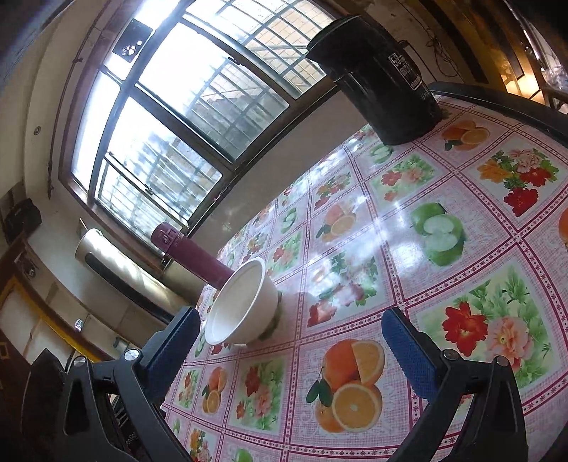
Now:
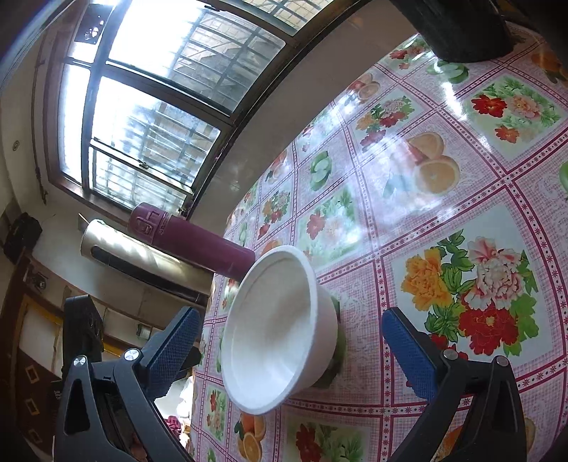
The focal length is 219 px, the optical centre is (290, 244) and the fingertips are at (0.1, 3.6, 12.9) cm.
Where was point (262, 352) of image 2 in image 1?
[232, 326]
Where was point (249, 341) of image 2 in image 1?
[225, 320]
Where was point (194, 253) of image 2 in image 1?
[196, 264]
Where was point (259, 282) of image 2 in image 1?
[237, 283]
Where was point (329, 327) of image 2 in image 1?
[270, 298]
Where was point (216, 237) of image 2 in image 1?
[213, 256]
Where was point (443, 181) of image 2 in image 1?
[345, 227]
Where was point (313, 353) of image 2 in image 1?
[258, 306]
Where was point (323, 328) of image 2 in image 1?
[265, 295]
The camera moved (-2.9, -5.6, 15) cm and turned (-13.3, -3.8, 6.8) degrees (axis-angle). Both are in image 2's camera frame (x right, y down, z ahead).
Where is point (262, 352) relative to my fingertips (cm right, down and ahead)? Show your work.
Match in image 1: (232, 326)
Lens distortion: small
Without the rotation = (232, 326) rotated by (13.3, 3.8, -6.8) degrees = (257, 276)
Shift in y = 276 − 352 = -76 px
Pixels from centre = 276 − 244 = 32 px
Depth = (focal length × move down − pixels from centre × move ahead) ÷ shift = (219 × (-5.6) − 32 × 15) ÷ (-76) = (-1226.4 − 480) ÷ (-76) = -1706.4 ÷ (-76) = 22.5 cm
Right of the camera ≈ -3.1 cm
Down from the camera ≈ 12.1 cm
From the fingertips = (right, down, depth) − fingertips = (-3.1, 12.1, 22.5) − (0.1, 3.6, 12.9) = (-3.2, 8.5, 9.6) cm
Would the fingertips close on that exact spot? no
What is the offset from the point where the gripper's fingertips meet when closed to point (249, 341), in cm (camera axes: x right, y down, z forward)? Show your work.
Match in image 1: (225, 320)
Lens distortion: small
Without the rotation = (225, 320) rotated by (13.3, 3.8, -6.8) degrees = (249, 271)
Shift in y = 271 − 341 = -70 px
Pixels from centre = 271 − 244 = 27 px
Depth = (focal length × move down − pixels from centre × move ahead) ÷ shift = (219 × (-5.6) − 27 × 15) ÷ (-70) = (-1226.4 − 405) ÷ (-70) = -1631.4 ÷ (-70) = 23.3 cm
Right of the camera ≈ -4.7 cm
Down from the camera ≈ 11.2 cm
From the fingertips = (right, down, depth) − fingertips = (-4.7, 11.2, 23.3) − (0.1, 3.6, 12.9) = (-4.8, 7.6, 10.4) cm
Would the fingertips close on that exact spot? no
